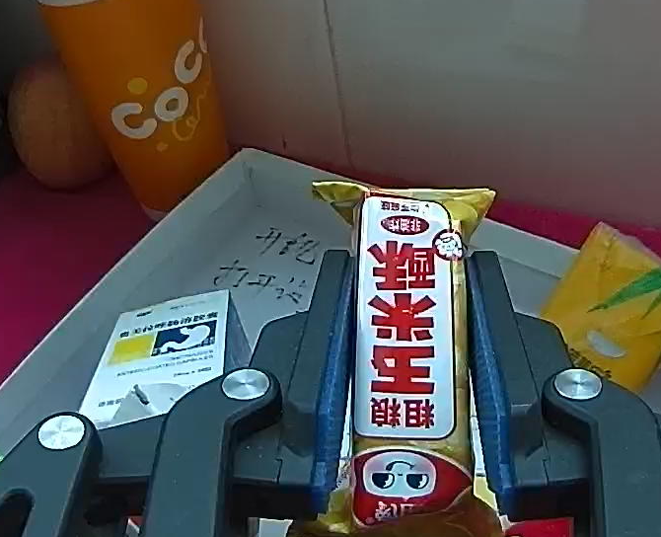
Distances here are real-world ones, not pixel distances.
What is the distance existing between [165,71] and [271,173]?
0.08m

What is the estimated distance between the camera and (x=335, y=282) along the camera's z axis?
11.0 centimetres

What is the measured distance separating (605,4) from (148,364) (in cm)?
22.8

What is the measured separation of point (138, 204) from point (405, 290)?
11.18 inches

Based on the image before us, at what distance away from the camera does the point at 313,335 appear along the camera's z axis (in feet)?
0.32

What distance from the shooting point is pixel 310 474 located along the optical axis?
0.251ft

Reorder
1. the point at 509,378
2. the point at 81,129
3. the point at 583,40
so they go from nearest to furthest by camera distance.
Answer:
1. the point at 509,378
2. the point at 583,40
3. the point at 81,129

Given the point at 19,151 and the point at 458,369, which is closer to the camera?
the point at 458,369

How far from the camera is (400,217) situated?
113 mm

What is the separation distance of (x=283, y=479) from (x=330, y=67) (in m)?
0.26

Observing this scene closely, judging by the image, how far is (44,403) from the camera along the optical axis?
25.6cm

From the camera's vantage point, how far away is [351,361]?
10.3 centimetres

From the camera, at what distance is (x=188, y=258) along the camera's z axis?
0.31 metres

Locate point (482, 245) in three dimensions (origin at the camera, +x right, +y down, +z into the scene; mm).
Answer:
(69, -10, 271)

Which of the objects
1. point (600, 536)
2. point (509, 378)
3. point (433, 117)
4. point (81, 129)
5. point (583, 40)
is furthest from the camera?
point (81, 129)

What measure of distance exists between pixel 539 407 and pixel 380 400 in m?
0.03

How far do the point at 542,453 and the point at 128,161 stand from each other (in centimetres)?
27.5

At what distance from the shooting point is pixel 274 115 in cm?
34.6

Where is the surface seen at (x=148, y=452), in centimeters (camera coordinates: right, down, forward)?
(-2.6, 2.7, 8.1)

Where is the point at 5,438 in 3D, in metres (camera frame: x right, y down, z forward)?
(-0.147, 0.084, 0.242)

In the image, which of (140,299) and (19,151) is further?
(19,151)

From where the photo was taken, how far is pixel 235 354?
222mm
